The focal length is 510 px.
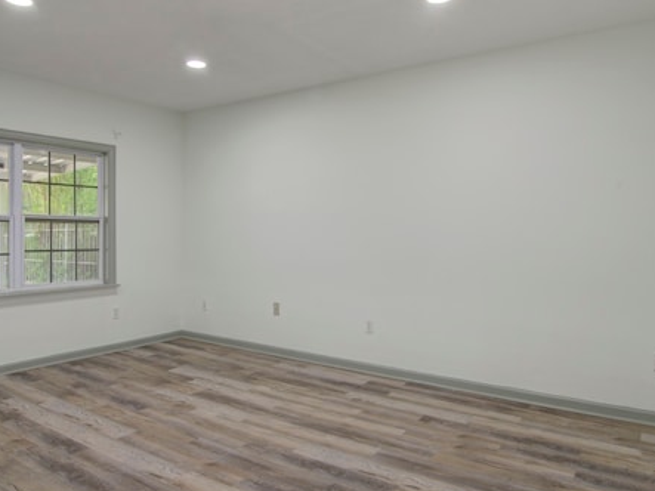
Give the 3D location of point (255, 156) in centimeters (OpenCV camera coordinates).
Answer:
(-78, -96, 552)

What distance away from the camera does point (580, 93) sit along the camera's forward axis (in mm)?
3656

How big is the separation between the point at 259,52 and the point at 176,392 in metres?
2.79

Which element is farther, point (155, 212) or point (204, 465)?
point (155, 212)

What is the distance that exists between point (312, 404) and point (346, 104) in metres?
2.71

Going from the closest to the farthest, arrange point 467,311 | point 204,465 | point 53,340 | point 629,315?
point 204,465 < point 629,315 < point 467,311 < point 53,340

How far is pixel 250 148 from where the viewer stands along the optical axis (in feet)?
18.2

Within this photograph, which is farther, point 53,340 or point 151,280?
point 151,280

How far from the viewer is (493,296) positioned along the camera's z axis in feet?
13.2

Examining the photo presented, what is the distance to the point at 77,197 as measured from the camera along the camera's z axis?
5296 mm

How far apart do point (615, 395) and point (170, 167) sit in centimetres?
499

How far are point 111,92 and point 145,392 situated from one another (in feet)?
10.1

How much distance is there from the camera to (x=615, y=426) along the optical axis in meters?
3.39

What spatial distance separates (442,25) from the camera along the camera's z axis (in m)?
3.53

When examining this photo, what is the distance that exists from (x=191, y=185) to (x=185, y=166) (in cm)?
26

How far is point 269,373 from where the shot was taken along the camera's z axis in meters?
4.67

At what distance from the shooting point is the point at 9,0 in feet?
10.3

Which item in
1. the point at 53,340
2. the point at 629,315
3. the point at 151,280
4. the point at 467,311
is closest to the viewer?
the point at 629,315

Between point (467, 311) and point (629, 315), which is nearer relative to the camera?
point (629, 315)

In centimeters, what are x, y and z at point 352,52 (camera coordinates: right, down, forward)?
(20, -153, 407)

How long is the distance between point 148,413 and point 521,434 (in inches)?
99.3

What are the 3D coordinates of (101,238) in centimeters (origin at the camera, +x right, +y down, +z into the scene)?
(-243, -7, 548)

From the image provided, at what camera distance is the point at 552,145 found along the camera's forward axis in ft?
12.4
